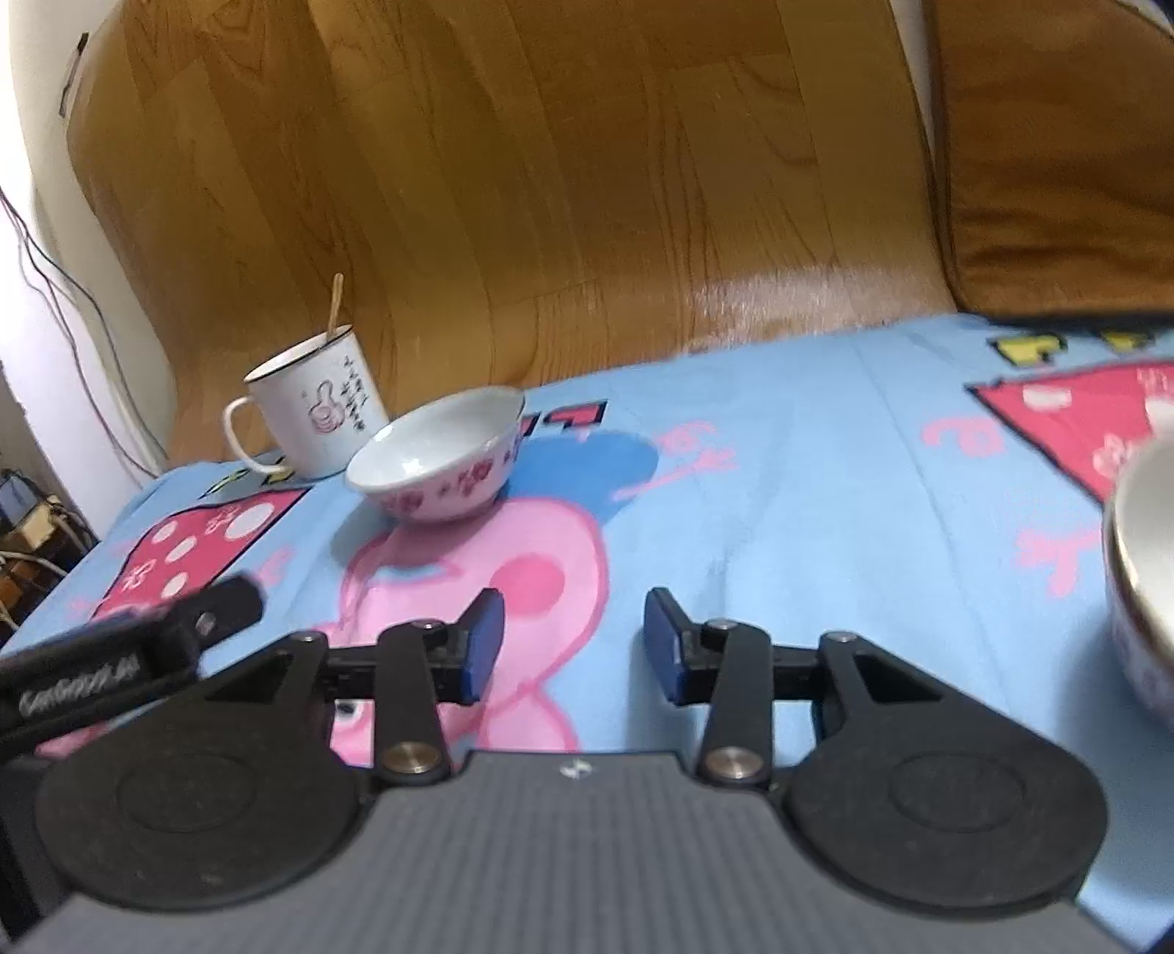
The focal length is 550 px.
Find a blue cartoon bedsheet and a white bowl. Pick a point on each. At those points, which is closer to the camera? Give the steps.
Blue cartoon bedsheet: at (800, 488), depth ≈ 19.9 cm
White bowl: at (454, 481), depth ≈ 22.1 cm
Compare the depths: 19.9 < 22.1
Closer: blue cartoon bedsheet
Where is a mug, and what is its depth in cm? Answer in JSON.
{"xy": [315, 395], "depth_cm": 33.5}
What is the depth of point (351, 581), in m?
0.233
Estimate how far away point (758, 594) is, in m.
0.160
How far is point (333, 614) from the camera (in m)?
0.215
